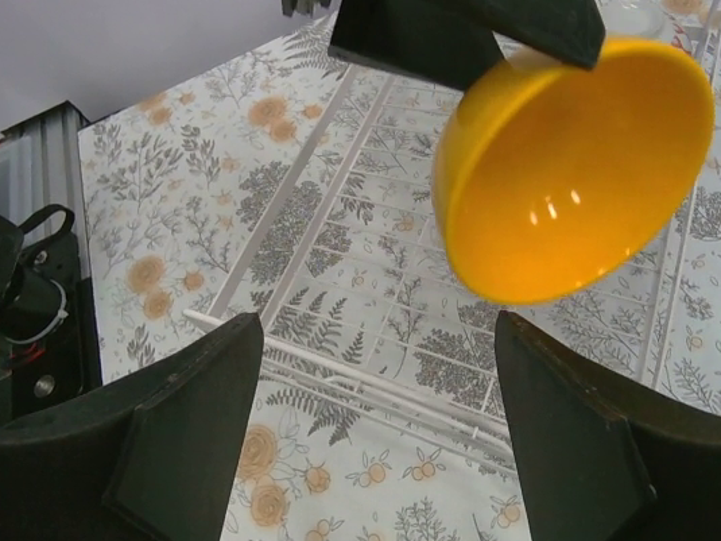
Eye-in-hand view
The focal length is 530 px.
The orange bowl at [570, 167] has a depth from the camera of 22.8 centimeters.
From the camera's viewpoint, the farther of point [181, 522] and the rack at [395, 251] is the rack at [395, 251].
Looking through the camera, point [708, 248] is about 39.1 centimeters away.
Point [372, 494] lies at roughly 37.1 centimeters from the camera.
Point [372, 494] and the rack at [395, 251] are 19.5 centimeters apart.
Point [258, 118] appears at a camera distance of 58.8 centimeters.
